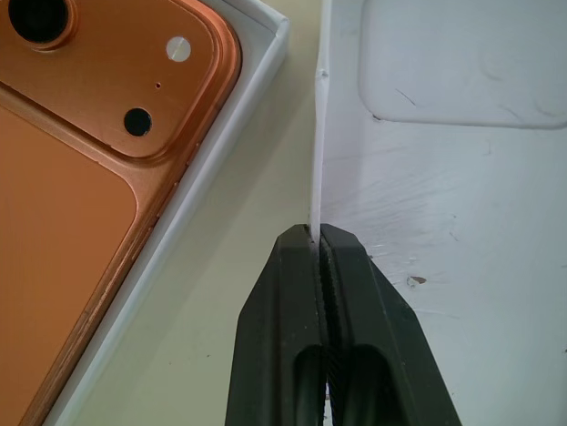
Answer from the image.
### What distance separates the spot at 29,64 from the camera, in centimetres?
approx. 9.5 cm

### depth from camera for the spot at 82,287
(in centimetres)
approx. 10.0 cm

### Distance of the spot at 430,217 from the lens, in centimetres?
approx. 11.1 cm

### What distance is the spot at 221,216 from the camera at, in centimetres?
approx. 11.6 cm

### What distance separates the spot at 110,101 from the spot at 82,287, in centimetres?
approx. 5.2 cm

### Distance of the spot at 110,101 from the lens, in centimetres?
approx. 9.6 cm

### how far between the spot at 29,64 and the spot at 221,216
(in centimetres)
approx. 6.7 cm

